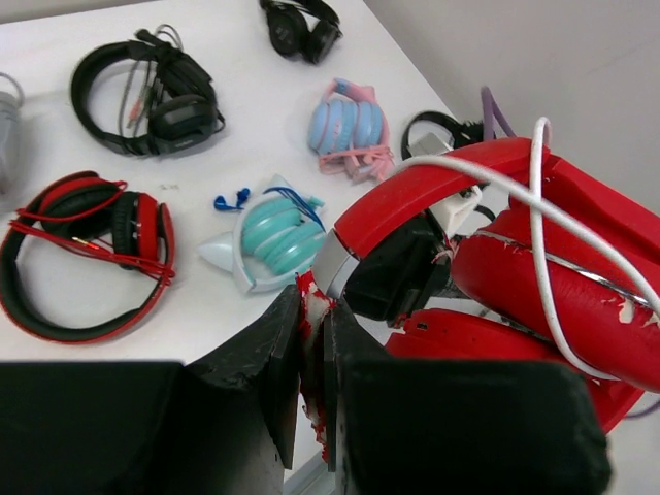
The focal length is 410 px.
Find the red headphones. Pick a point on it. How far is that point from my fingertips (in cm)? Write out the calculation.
Where the fingertips would meet: at (313, 296), depth ~ 14.9 cm
Red headphones: at (84, 206), depth ~ 41.0 cm
Forward = object depth - fingertip depth = 41.0 - 14.9 = 26.1 cm
Right of the fingertips ~ -24.5 cm
Down from the fingertips ~ -6.2 cm
Straight-line distance = sqrt(forward**2 + right**2 + down**2) = sqrt(26.1**2 + (-24.5)**2 + (-6.2)**2) = 36.3 cm
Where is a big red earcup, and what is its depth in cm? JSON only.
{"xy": [613, 332], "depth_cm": 11.7}
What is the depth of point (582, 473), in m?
0.030
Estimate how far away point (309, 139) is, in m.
0.608
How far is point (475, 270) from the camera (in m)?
0.141
